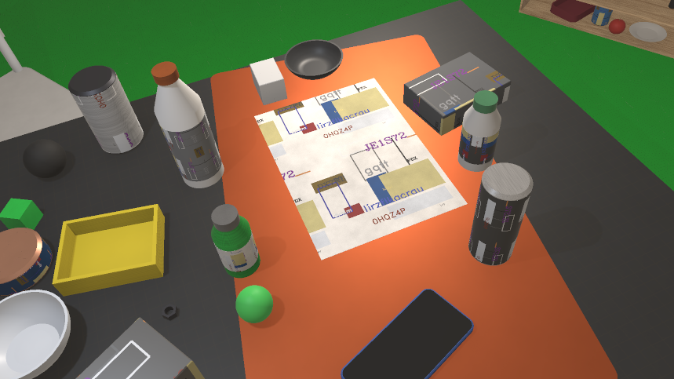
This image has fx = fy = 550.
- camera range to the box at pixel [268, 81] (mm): 860
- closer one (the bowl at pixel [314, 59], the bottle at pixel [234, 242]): bottle
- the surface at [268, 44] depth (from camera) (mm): 2507
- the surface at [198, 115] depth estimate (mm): 698
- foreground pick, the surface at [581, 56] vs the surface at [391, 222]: surface at [391, 222]
